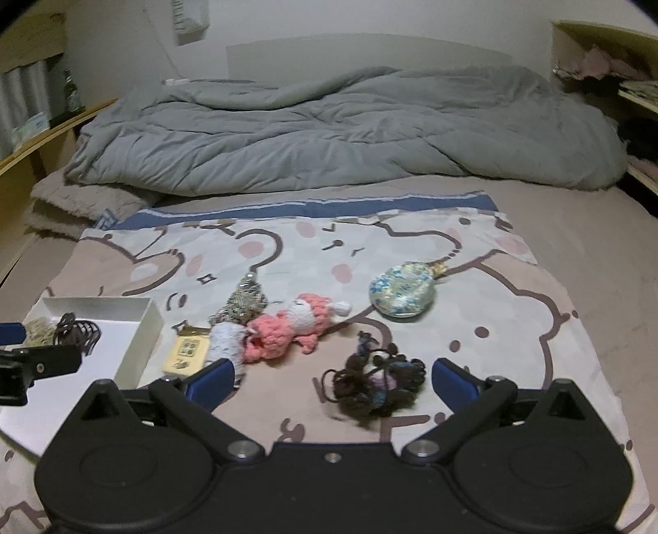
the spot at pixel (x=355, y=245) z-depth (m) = 0.508
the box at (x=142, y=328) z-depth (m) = 0.345
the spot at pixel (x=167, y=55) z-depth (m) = 0.852
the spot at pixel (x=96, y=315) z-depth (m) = 0.402
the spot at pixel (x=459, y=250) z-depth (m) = 0.478
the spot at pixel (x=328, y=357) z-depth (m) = 0.355
